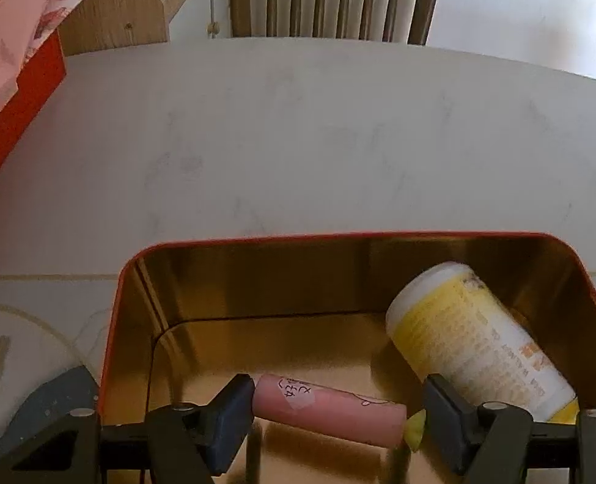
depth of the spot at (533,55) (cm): 104.4
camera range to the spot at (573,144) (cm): 33.7
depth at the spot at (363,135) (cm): 32.4
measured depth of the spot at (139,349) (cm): 16.7
